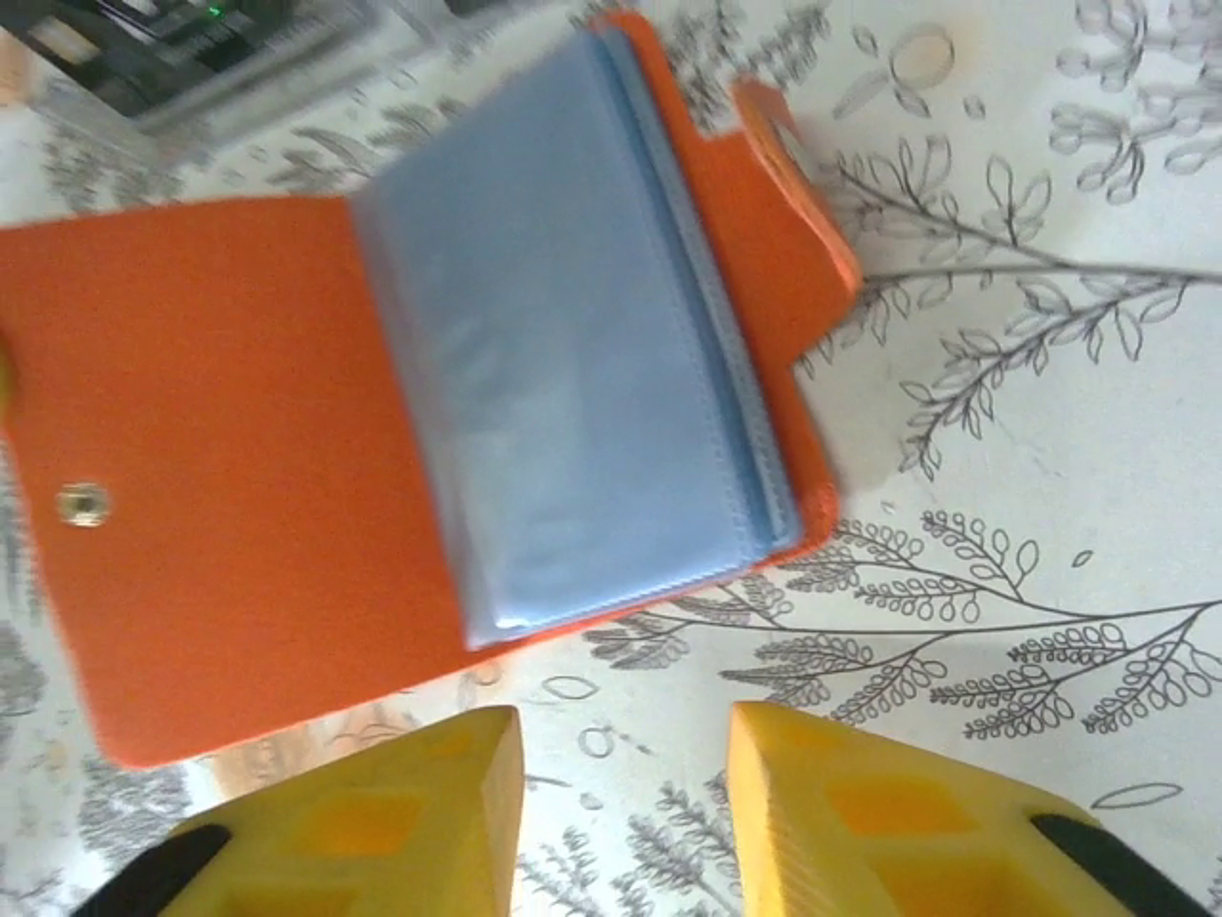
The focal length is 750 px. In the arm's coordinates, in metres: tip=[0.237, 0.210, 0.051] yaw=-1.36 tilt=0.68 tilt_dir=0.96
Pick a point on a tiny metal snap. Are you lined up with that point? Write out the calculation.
Tiny metal snap: at (83, 505)
Going straight down, the gripper lands at: (734, 671)
Offset right in the image ≈ -0.102 m
Offset up in the image ≈ 0.031 m
Image right, in the arm's axes = (cos(yaw), sin(yaw)) = (cos(-1.36), sin(-1.36)) = (0.209, -0.978)
Image up, in the arm's axes = (-sin(yaw), cos(yaw)) = (0.978, 0.209)
Move = offset right × image right + offset up × image up = -0.102 × (0.209, -0.978) + 0.031 × (0.978, 0.209) = (0.009, 0.106) m
Target = tip + move = (0.237, 0.210) + (0.009, 0.106) = (0.246, 0.316) m
Distance to move = √(0.009² + 0.106²) = 0.106 m
Lined up (within 0.02 m)? 0.106 ≥ 0.02, so no
